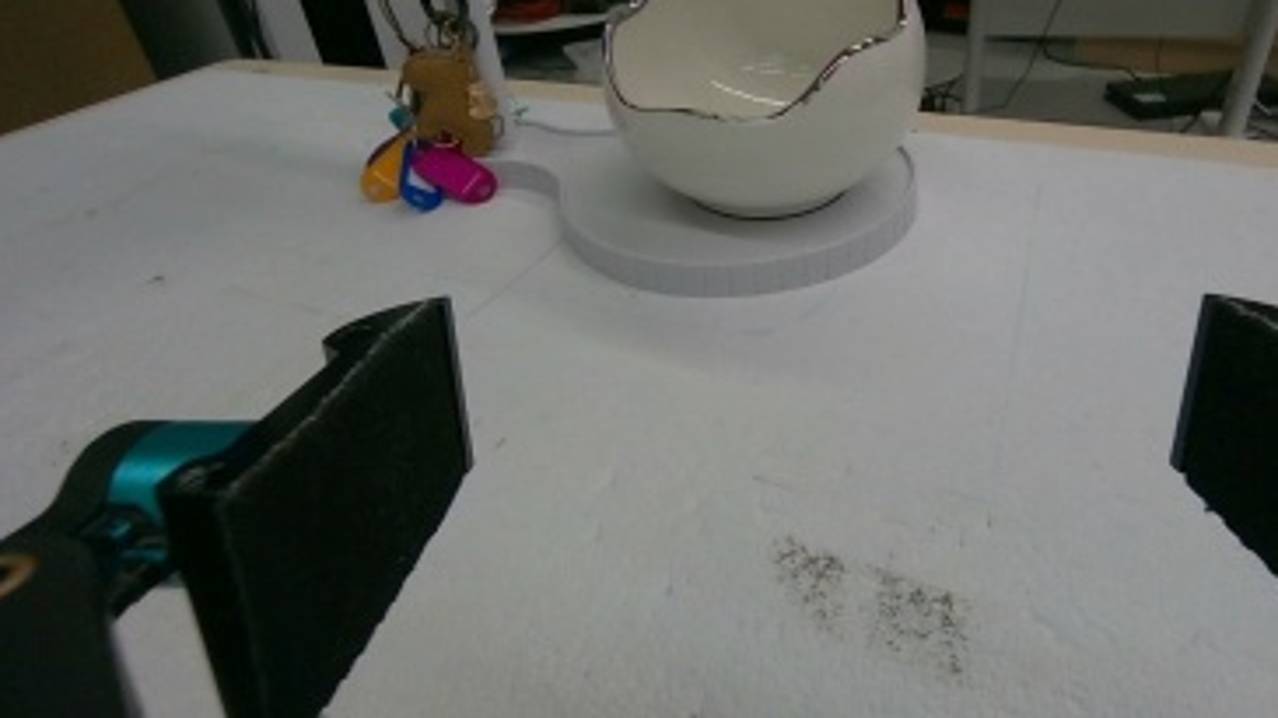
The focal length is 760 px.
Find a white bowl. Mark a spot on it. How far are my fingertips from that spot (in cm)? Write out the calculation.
Where the fingertips would meet: at (798, 341), depth ≈ 11.2 cm
White bowl: at (768, 40), depth ≈ 35.7 cm
Forward = object depth - fingertip depth = 35.7 - 11.2 = 24.5 cm
Right of the fingertips ≈ 0.5 cm
Down from the fingertips ≈ -12.7 cm
Straight-line distance = sqrt(forward^2 + right^2 + down^2) = sqrt(24.5^2 + 0.5^2 + (-12.7)^2) = 27.6 cm
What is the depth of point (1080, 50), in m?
2.29
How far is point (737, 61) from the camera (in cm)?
36.2
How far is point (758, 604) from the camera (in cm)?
19.0
